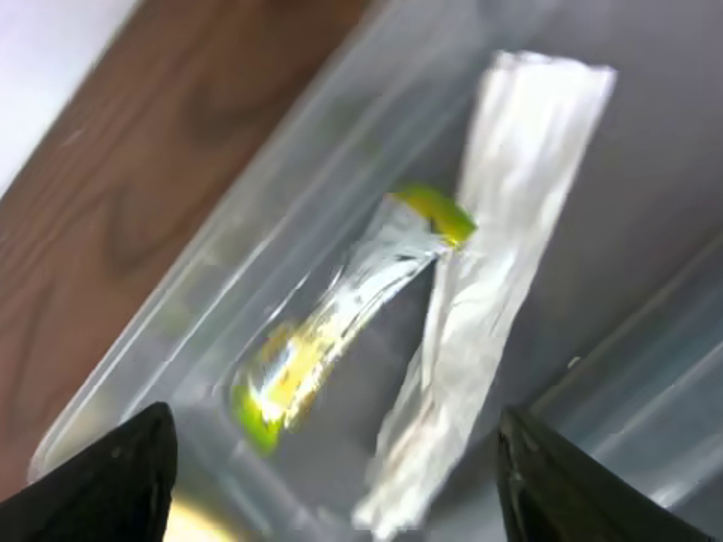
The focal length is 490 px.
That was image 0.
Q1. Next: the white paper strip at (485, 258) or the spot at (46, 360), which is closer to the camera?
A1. white paper strip at (485, 258)

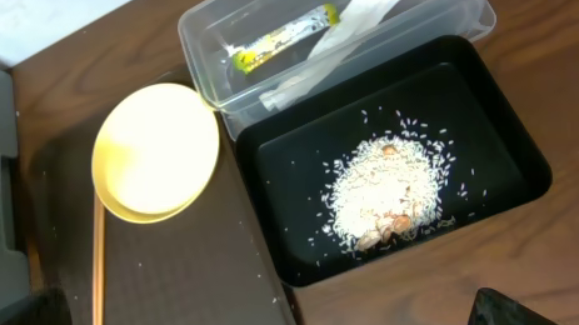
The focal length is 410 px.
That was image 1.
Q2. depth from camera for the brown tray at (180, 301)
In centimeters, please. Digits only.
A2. 46.3

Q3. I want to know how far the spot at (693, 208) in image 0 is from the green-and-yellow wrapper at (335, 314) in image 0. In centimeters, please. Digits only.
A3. 14.8

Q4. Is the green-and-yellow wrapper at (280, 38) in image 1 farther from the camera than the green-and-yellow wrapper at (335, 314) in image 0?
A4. Yep.

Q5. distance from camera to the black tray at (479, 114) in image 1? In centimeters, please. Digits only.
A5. 43.8

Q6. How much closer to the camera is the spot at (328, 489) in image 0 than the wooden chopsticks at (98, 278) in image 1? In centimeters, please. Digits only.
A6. 26.4

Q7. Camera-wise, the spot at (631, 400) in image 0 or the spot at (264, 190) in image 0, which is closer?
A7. spot at (631, 400) in image 0

